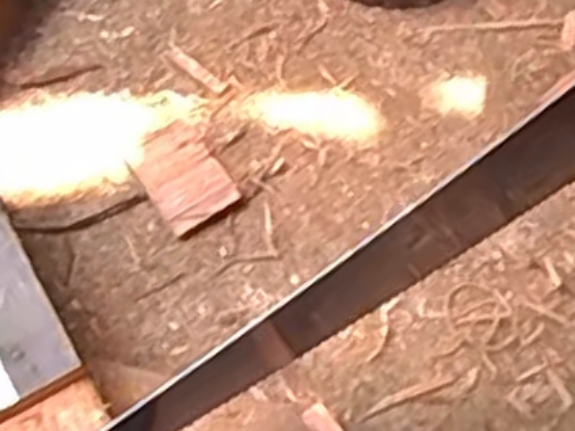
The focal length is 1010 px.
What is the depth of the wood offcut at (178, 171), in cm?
50.7
